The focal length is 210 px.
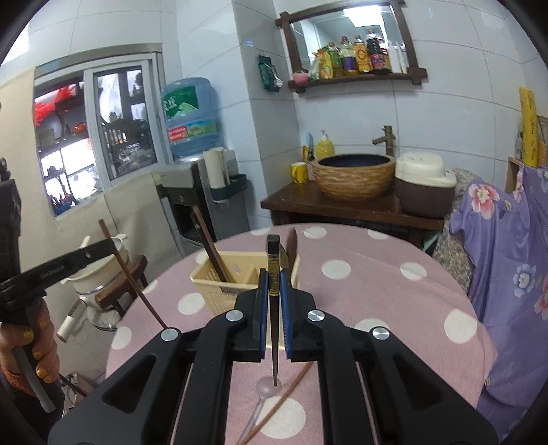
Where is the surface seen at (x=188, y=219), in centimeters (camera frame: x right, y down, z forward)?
(-45.9, -1.1, 108.4)

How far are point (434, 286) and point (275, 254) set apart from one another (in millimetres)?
425

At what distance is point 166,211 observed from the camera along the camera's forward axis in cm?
110.7

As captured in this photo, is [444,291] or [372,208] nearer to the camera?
[444,291]

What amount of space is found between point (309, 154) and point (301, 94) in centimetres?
38.1

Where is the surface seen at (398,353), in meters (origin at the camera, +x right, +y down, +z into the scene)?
(0.040, 0.042, 0.048)

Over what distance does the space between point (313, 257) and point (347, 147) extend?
0.820m

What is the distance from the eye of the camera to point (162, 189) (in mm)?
1058

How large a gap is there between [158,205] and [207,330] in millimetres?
1181

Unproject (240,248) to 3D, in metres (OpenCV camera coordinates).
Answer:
(-0.099, 0.081, 0.631)

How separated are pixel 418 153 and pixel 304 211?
530mm

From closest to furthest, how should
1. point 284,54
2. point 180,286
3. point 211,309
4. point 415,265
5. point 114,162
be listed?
point 211,309 < point 415,265 < point 180,286 < point 114,162 < point 284,54

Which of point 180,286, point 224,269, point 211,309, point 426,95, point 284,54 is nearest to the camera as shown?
point 211,309

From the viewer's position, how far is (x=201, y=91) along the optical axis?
0.820 metres

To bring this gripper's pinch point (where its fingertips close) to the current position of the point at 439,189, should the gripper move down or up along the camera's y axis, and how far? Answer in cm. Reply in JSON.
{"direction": "up", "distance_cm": 13.6}

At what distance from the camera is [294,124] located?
1.160 metres

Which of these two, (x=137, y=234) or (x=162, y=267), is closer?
(x=137, y=234)

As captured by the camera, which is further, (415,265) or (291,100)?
(291,100)

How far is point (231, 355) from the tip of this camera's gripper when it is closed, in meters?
0.071

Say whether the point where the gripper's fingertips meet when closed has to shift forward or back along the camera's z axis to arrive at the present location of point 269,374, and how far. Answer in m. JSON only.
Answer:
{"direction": "forward", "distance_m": 0.135}

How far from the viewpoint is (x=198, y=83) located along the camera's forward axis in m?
0.792

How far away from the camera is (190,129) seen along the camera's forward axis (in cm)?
85.1

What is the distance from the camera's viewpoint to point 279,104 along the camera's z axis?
1.027 metres

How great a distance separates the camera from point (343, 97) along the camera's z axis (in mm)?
962

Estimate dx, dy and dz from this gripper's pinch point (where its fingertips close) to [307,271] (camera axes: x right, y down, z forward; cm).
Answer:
(8.1, 8.3, 35.7)

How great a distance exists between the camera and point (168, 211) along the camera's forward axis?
1.113 meters

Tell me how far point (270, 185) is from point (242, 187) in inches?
5.96
